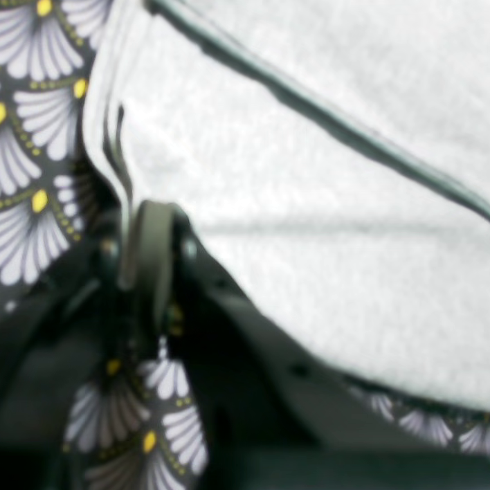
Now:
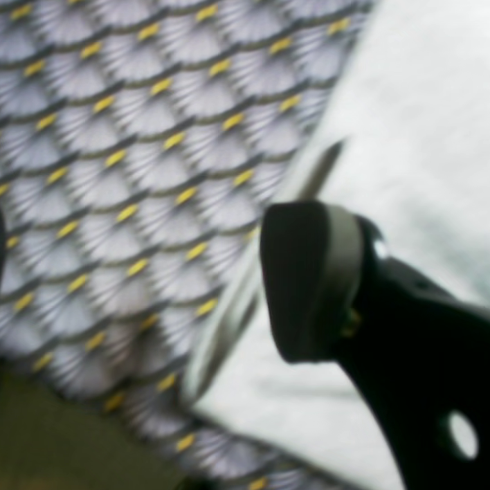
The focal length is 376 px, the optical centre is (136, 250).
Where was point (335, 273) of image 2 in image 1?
moved
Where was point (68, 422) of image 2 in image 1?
out of view
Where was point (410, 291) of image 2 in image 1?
on the gripper
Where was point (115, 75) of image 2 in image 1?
out of view
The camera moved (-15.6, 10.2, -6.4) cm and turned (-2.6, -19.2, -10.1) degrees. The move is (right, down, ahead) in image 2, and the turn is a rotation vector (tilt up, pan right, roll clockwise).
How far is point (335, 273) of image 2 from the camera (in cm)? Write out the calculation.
Match in image 1: it moved, so can't triangulate
Depth by eye: about 6.9 cm
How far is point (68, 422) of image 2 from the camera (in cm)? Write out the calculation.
Match in image 1: out of view, so can't triangulate
Depth by eye: about 92.2 cm
